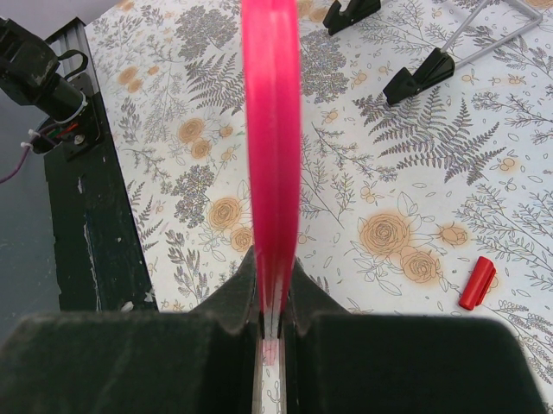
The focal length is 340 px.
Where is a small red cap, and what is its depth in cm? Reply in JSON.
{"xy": [482, 275], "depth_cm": 25.9}
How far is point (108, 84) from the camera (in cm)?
57.7
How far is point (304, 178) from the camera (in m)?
0.359
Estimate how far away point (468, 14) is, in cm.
37.6
